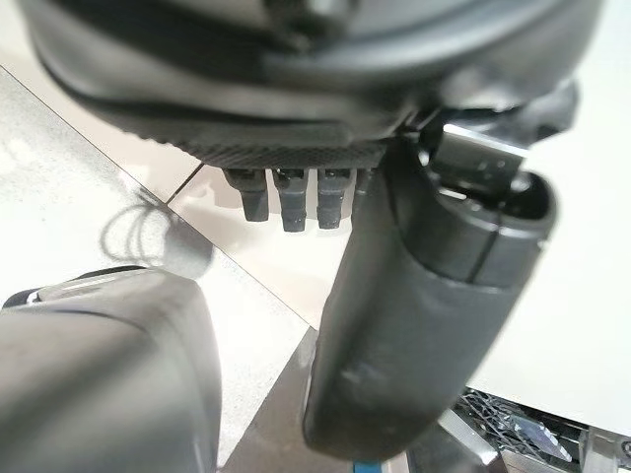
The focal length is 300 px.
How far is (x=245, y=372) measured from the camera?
2.082ft

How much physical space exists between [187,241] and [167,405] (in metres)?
0.53

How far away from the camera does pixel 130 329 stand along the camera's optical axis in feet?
0.37

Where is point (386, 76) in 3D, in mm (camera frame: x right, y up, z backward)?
(9, 27, -46)

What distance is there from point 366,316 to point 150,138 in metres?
0.06

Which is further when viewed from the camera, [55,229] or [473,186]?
[55,229]

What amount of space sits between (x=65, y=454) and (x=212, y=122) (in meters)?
0.09

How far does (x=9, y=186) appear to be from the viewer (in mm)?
474

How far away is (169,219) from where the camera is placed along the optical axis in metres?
0.57

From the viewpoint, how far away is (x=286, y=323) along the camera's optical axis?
2.234 ft

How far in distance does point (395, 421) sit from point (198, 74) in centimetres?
8.0

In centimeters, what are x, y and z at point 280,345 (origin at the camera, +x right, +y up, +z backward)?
(-11.1, -21.4, -67.2)

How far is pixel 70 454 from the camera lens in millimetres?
72

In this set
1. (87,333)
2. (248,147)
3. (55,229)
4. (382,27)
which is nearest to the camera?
(382,27)

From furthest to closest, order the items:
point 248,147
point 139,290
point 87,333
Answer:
point 139,290, point 87,333, point 248,147

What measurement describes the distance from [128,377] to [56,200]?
0.58 m

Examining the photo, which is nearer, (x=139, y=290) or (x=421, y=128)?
(x=421, y=128)

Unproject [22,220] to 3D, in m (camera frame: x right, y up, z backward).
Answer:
(-0.498, 0.049, -0.480)

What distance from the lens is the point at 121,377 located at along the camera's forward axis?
92 mm

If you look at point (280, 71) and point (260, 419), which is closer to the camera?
point (280, 71)

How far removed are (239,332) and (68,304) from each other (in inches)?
21.20

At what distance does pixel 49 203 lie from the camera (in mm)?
496

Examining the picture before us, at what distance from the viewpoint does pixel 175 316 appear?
0.455 ft
